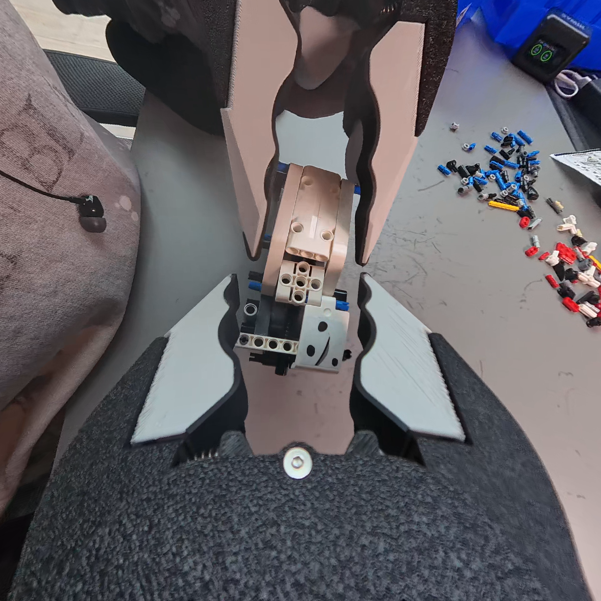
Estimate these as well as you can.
distance from camera to the point at (596, 29): 41.0 cm
the point at (433, 135) camera range: 32.2 cm
the point at (428, 153) vs the point at (164, 400) nearer: the point at (164, 400)
nearer of the point at (487, 382) and the point at (79, 394): the point at (79, 394)
the point at (258, 278) z-depth: 15.2 cm
